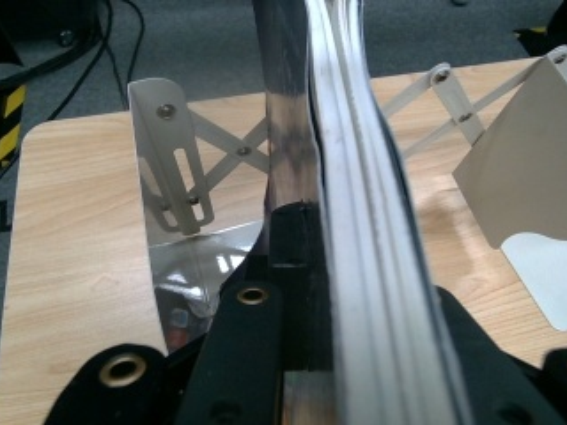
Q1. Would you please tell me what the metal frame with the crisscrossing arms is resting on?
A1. On the wooden table

Q2. How far are the bookend located at (560, 197) and the point at (220, 241) from each other?
A2. about 24.1 centimetres

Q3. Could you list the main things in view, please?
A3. Black gripper, held bundle of pages, expandable metal bookend, wooden table, black cables, dark floor

Q4. Depth estimate for the bookend located at (560, 197), please.
A4. about 23.7 centimetres

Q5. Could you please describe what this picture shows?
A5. A black gripper holds what looks like a thin bundle of books or magazines above a light wooden table, where an expandable metal bookend with crisscrossing arms stands.

